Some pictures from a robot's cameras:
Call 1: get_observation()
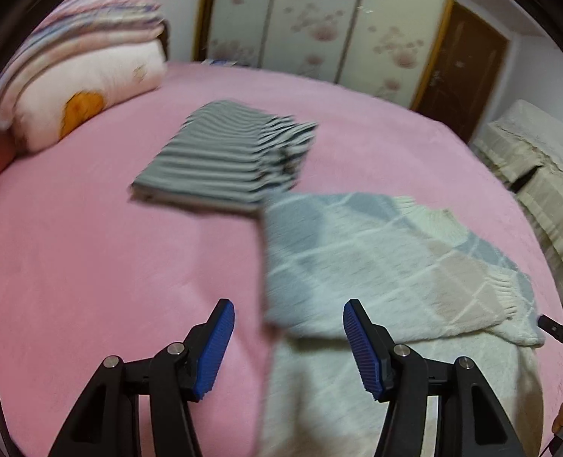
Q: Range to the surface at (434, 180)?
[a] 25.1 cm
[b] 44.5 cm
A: [b]
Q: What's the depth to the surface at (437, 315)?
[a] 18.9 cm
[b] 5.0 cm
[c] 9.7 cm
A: [a]
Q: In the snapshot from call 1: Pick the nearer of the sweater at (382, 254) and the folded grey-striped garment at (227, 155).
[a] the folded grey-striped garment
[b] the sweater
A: [b]
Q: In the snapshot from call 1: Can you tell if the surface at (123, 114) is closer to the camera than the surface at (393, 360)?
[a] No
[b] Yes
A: [a]
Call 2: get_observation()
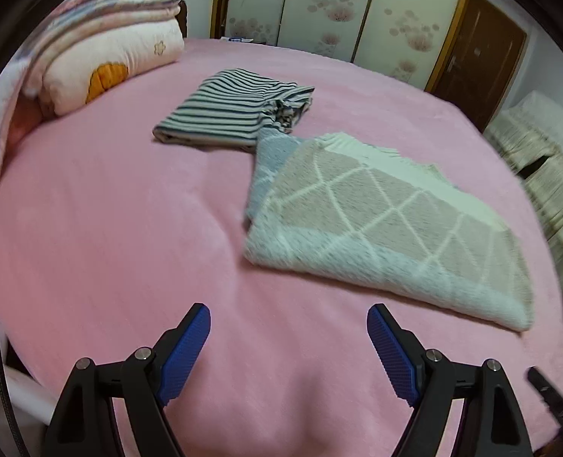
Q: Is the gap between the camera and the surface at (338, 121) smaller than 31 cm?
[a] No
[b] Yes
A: [a]
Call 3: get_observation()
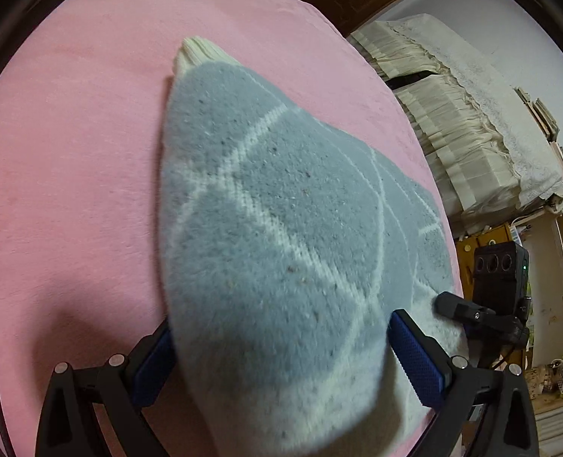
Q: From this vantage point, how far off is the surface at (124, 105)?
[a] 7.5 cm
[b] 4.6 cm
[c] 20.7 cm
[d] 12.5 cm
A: [d]
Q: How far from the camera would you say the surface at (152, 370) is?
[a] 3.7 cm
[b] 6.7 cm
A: [b]
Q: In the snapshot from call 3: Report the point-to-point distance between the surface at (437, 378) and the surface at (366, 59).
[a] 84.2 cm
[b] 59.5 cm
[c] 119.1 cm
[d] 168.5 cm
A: [d]
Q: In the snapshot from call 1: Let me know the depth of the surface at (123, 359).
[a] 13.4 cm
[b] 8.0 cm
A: [a]
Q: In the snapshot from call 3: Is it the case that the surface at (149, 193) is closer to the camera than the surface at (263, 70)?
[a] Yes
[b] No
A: [a]
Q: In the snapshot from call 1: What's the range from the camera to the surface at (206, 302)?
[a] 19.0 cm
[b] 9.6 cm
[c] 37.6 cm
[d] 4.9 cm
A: [a]
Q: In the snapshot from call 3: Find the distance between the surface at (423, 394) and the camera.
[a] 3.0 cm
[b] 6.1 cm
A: [b]
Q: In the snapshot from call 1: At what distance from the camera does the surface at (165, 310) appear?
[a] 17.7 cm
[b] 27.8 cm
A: [a]
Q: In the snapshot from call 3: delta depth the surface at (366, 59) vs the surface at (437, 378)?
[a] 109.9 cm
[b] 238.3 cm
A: [a]
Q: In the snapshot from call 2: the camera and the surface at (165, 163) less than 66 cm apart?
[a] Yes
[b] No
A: [a]
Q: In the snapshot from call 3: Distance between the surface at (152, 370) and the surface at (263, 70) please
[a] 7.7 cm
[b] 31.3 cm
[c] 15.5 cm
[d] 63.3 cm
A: [b]
